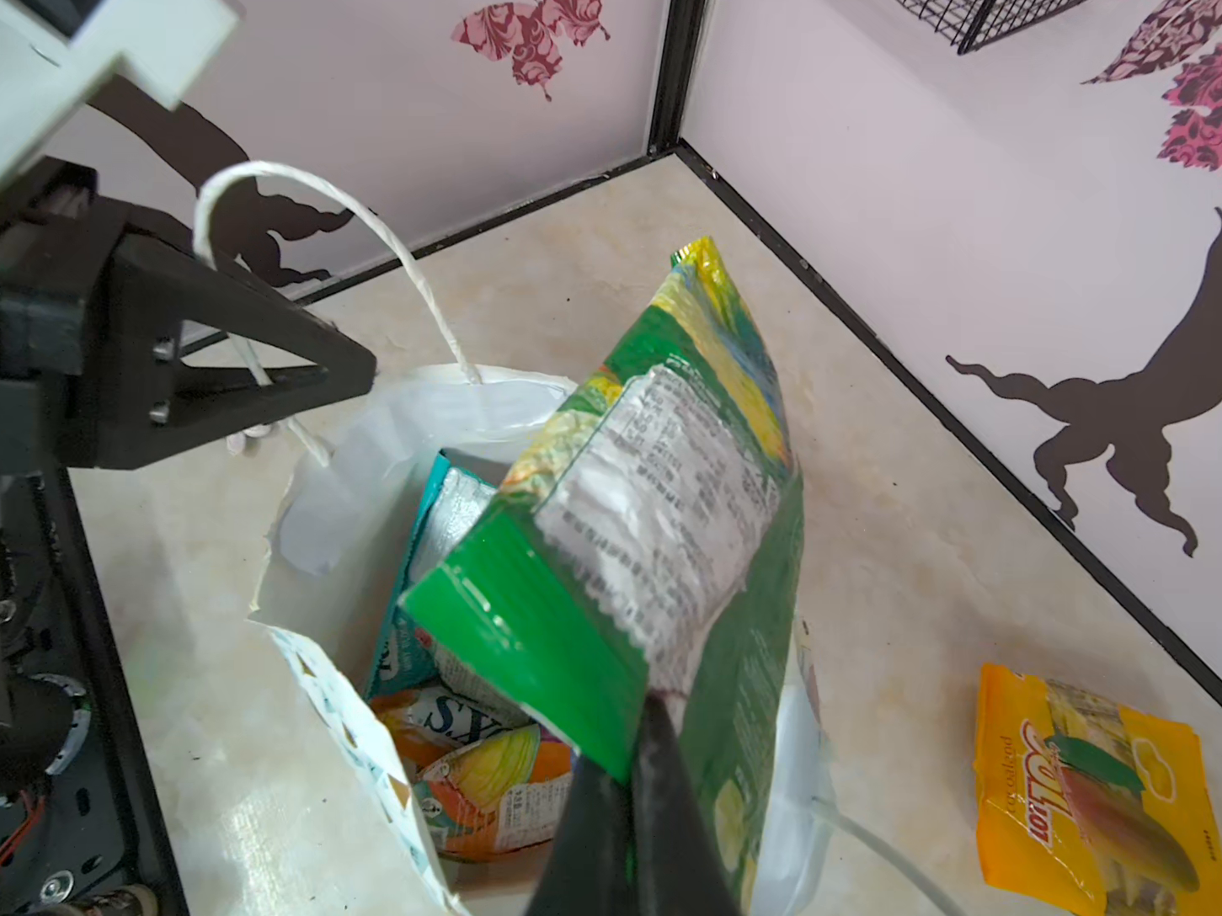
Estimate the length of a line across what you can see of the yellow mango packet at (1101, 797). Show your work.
Physical size ≈ 16.0 cm
Opposite edges: (977, 797), (1208, 797)
Size in pixels = 1208 - 977 = 231 px
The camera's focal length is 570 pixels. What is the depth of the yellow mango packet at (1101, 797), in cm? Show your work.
Depth = focal length · physical size / size in pixels = 570 · 16.0 / 231 = 39.5 cm
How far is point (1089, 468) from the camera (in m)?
0.54
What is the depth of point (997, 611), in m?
0.50
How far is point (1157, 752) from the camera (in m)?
0.40
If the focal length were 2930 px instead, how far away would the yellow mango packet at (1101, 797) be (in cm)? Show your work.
Depth = focal length · physical size / size in pixels = 2930 · 16.0 / 231 = 202.9 cm
